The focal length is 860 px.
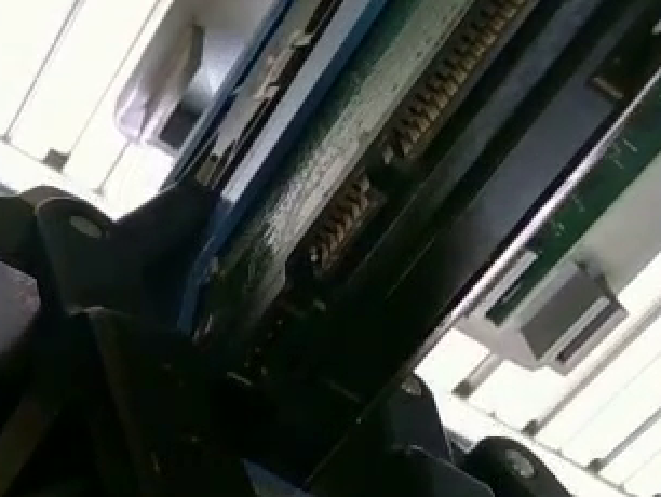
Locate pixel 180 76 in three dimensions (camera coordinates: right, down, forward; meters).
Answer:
(-0.054, -0.061, 0.302)

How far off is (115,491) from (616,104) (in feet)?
0.228

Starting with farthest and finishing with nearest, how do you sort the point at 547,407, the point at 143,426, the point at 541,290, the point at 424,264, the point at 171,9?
the point at 547,407, the point at 541,290, the point at 171,9, the point at 424,264, the point at 143,426

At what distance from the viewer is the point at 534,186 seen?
0.105 meters

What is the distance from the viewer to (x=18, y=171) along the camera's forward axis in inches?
12.70

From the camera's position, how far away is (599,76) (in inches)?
3.99

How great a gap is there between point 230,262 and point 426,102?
4.2cm

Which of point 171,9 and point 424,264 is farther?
point 171,9

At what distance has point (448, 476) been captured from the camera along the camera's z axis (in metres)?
0.105

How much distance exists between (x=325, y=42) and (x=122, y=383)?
77 mm

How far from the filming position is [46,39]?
300 mm

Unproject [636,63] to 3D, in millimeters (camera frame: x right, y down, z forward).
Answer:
(33, -20, 101)

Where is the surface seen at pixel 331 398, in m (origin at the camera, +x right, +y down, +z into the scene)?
(0.000, 0.020, 0.114)

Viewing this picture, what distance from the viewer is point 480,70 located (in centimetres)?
10.5

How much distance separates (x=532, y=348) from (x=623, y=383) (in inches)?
2.38

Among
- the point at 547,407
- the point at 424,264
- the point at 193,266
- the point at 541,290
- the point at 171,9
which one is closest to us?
the point at 424,264

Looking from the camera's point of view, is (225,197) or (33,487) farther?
(225,197)

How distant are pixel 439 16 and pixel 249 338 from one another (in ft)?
0.156

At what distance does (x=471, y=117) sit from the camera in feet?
0.346

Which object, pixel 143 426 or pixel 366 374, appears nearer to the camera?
pixel 143 426

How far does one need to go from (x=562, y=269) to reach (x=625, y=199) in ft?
0.112

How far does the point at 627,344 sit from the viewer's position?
14.88 inches

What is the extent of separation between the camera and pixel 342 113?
123 mm
